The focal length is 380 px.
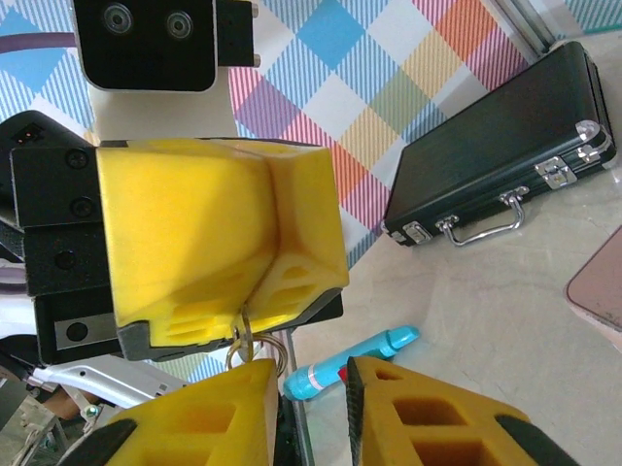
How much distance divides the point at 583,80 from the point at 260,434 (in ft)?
1.761

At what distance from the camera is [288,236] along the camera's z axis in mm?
62

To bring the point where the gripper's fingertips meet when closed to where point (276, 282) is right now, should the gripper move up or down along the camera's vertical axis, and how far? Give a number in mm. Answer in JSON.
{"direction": "up", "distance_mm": 26}

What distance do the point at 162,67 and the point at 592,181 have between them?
462mm

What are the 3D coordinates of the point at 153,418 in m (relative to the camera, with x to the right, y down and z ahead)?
(-0.026, 0.031, 0.064)

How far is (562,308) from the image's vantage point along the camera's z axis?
357 millimetres

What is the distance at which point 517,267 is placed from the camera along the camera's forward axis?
425mm

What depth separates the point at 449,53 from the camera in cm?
69.9

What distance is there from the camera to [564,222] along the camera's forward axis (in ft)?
1.352

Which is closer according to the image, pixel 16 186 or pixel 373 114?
pixel 16 186

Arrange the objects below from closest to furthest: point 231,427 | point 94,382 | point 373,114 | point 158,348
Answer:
point 231,427 → point 158,348 → point 94,382 → point 373,114

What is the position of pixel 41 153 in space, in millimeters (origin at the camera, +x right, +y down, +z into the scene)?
(-78, -24, 111)

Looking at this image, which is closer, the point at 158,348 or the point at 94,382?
the point at 158,348

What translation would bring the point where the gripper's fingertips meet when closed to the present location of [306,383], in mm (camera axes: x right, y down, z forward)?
(-1, 182, 460)

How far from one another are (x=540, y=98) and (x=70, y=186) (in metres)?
0.526

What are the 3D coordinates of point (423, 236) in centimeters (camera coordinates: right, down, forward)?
(17.2, 0.3, 56.3)

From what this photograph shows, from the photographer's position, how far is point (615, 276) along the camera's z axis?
252 millimetres

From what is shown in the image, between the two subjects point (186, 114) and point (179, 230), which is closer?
point (179, 230)

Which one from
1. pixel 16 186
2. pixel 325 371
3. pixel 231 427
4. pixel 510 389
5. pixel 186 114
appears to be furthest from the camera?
pixel 325 371

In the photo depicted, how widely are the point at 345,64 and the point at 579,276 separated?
541 millimetres

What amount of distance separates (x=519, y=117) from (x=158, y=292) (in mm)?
529

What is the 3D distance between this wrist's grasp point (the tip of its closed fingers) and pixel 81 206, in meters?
0.085

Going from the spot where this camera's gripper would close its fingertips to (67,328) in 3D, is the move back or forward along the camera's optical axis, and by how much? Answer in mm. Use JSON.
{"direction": "forward", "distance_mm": 26}

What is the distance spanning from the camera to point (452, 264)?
1.683ft

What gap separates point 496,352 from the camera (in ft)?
1.257

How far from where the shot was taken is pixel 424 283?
0.535m
